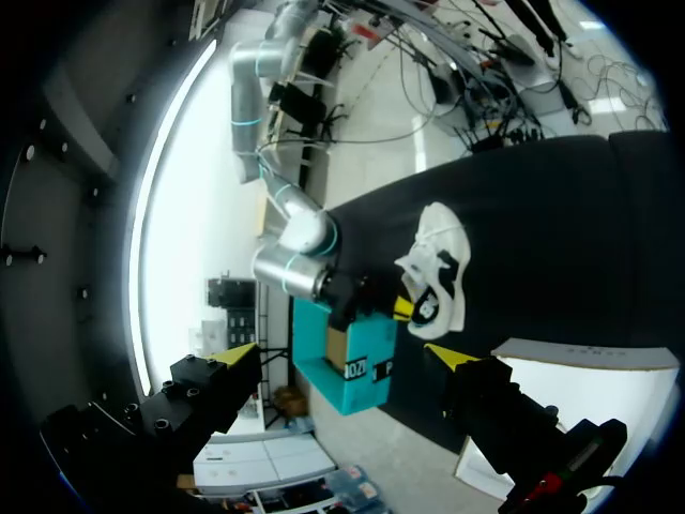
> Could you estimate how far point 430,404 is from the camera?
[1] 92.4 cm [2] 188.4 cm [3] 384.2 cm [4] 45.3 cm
[4]
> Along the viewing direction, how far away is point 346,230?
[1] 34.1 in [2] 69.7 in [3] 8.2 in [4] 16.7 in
[1]
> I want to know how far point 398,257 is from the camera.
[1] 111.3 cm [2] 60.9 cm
[2]
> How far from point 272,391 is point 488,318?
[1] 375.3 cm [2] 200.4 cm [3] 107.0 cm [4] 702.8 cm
[1]
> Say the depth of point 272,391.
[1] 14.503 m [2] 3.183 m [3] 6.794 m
[2]
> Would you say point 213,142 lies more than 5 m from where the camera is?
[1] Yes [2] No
[2]
